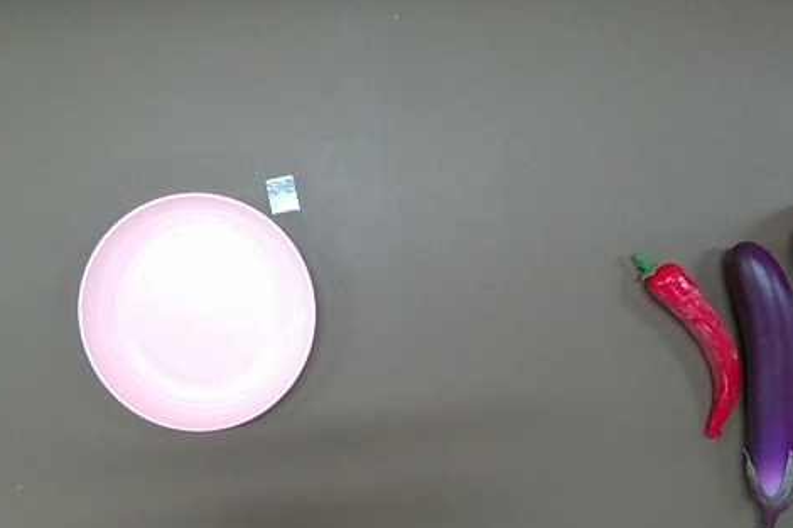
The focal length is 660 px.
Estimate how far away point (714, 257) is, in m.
0.555
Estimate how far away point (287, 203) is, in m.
0.557
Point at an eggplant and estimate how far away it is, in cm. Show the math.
Location: (763, 297)
Edges: (758, 245), (783, 511)
Apparent size = sqrt((783 - 758)^2 + (511 - 245)^2) = 267 px
Actual size ≈ 22.2 cm
Depth = focal length * actual size / apparent size = 660 * 22.2 / 267 = 54.9 cm
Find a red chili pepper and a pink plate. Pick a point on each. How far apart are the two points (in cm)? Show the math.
Red chili pepper: at (668, 284), depth ≈ 53.6 cm
Pink plate: at (196, 297), depth ≈ 55.9 cm
Offset across the image ≈ 39.3 cm
Depth offset = 55.9 - 53.6 = 2.3 cm
Total distance = sqrt(offset across the image^2 + depth offset^2) = sqrt(39.3^2 + 2.3^2) = 39.4 cm
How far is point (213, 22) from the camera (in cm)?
54.5
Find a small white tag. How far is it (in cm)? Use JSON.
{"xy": [282, 194], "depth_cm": 55.7}
